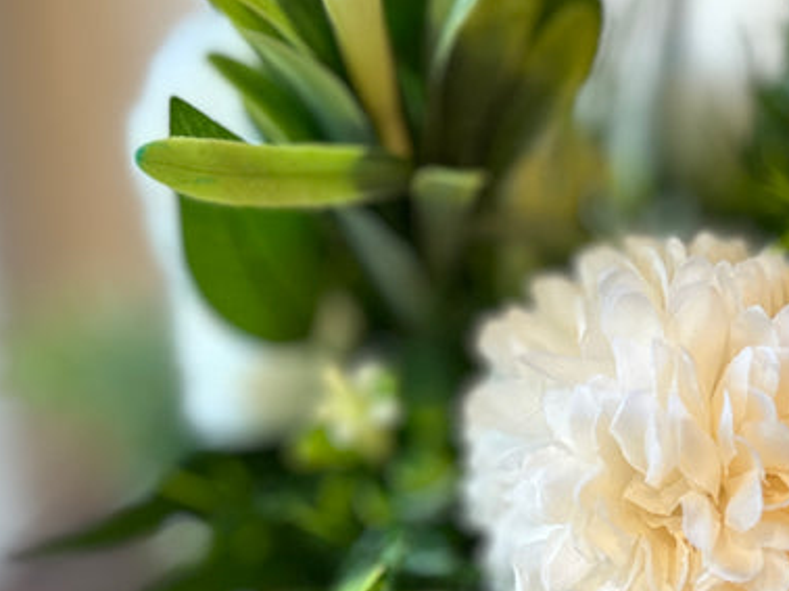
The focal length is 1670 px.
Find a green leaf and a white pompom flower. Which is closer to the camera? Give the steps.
Green leaf: pixel (272, 174), depth: about 22.2 cm
White pompom flower: pixel (704, 481), depth: about 19.5 cm
Compare the depths: 19.5 < 22.2
Closer: white pompom flower
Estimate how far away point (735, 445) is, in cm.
19.6
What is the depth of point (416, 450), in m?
0.281
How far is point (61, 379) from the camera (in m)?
0.376
